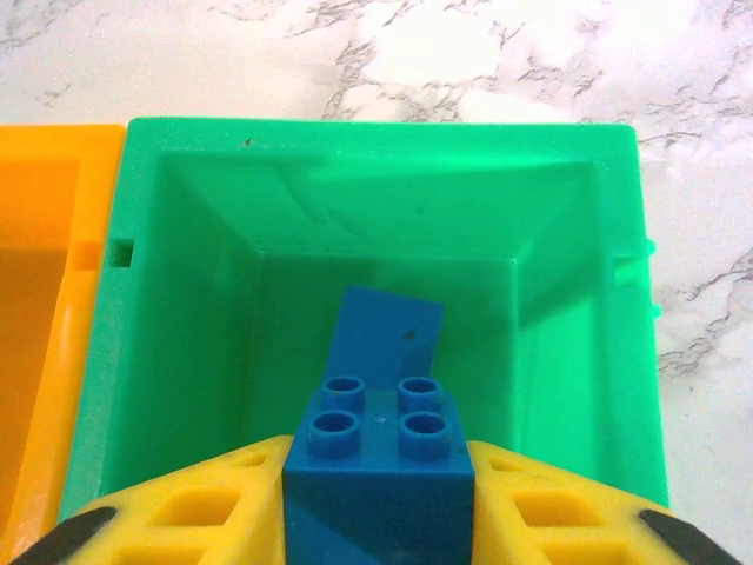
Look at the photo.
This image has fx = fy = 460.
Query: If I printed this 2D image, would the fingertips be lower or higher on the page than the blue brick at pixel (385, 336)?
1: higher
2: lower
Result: 2
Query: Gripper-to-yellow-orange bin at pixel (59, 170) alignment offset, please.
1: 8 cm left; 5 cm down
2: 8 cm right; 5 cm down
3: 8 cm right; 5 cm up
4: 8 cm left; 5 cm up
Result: 4
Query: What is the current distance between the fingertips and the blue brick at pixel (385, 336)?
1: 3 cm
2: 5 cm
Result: 2
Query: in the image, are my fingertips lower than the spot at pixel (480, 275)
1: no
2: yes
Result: 2
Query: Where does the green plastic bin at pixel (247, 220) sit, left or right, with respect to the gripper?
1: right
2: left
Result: 2
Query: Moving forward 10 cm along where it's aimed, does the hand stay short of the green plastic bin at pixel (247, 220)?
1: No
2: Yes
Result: 1
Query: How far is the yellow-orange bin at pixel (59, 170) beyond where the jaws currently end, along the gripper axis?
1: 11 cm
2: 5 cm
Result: 2
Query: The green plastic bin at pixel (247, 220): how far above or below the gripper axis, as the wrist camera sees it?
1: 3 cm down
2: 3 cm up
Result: 2
